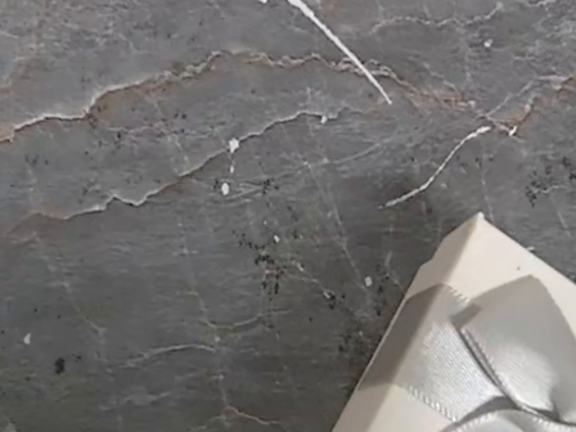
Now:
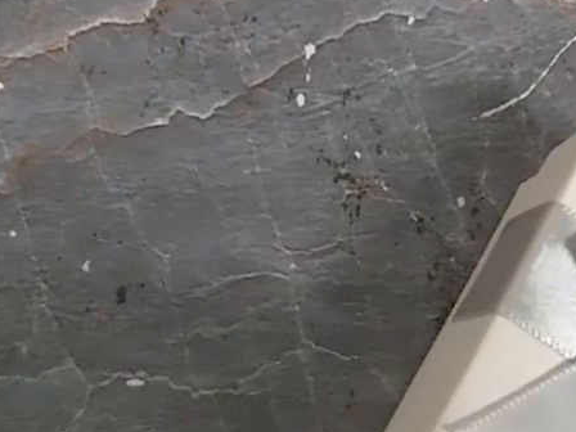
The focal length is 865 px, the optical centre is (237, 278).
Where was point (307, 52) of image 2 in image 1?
[232, 146]
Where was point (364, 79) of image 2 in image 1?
[282, 171]
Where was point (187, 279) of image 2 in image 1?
[120, 351]
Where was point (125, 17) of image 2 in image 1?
[66, 113]
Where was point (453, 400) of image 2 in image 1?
out of view
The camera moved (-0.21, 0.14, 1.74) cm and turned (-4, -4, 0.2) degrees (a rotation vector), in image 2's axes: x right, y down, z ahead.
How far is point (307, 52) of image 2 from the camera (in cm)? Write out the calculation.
Match in image 1: (232, 146)
Lens distortion: small, but non-square pixels can throw off triangulation
Depth by eye ≈ 17.4 cm
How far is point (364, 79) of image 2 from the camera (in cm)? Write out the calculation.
Match in image 1: (282, 171)
Lens distortion: small, but non-square pixels can throw off triangulation
Depth by eye ≈ 17.5 cm
